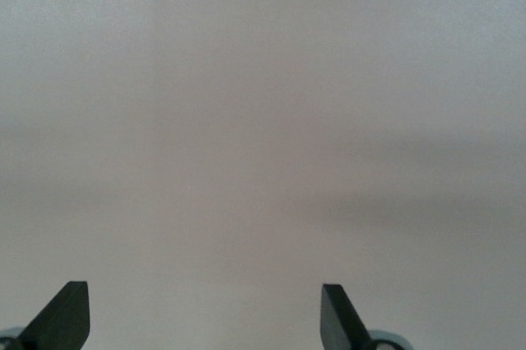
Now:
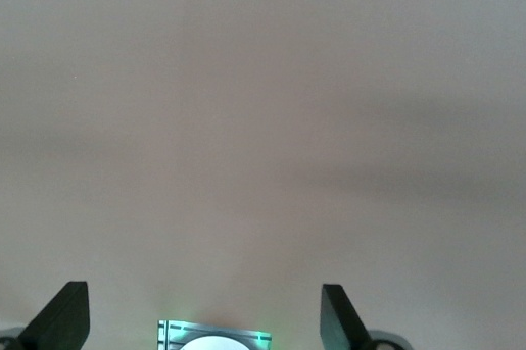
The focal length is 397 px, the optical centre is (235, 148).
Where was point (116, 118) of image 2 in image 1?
[94, 193]
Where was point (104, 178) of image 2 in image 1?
[84, 252]
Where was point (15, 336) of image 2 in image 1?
on the gripper
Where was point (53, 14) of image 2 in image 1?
[31, 98]
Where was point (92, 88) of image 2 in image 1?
[70, 164]
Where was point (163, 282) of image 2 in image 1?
out of view
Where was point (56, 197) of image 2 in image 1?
[36, 274]
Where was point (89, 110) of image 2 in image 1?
[67, 186]
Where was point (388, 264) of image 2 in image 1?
[376, 326]
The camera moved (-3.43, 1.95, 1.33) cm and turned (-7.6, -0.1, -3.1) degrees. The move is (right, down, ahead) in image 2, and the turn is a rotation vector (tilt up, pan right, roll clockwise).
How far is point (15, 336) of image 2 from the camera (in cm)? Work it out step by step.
Match in image 1: it moves with the camera, so can't triangulate
Depth ≈ 11.7 cm
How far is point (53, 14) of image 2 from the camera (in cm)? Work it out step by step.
Match in image 1: (31, 98)
Lens distortion: small
With the camera's turn undone = (31, 98) rotated by (7.6, 0.1, 3.1) degrees = (31, 32)
Disparity in x = 31 - 53 = -22 px
Pixels from centre = 31 - 235 = -204 px
Depth = (focal length * move right - pixels from centre * move ahead) / disparity = (397 * (-3.43) - (-204) * 1.33) / (-22) = (-1361.71 - (-271.32)) / (-22) = -1090.39 / (-22) = 49.6 cm
